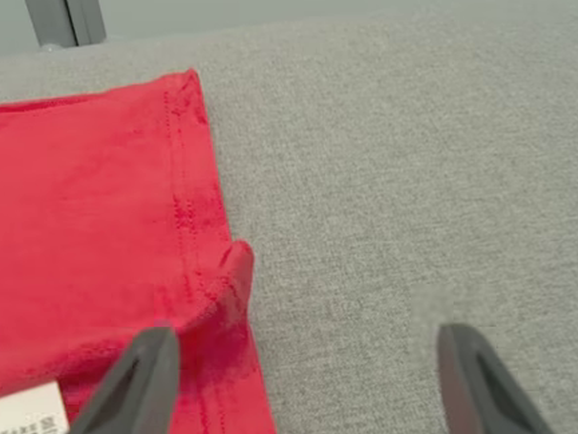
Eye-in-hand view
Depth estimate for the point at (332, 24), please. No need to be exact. Roughly 0.41 m from the viewpoint.
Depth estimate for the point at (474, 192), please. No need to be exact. Roughly 0.26 m from the viewpoint.
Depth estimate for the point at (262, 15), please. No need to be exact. Roughly 0.74 m from the viewpoint.
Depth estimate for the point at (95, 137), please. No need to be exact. Roughly 0.29 m from the viewpoint.
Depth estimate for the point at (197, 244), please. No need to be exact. Roughly 0.23 m from the viewpoint.
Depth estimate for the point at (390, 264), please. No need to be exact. Roughly 0.23 m from the viewpoint.
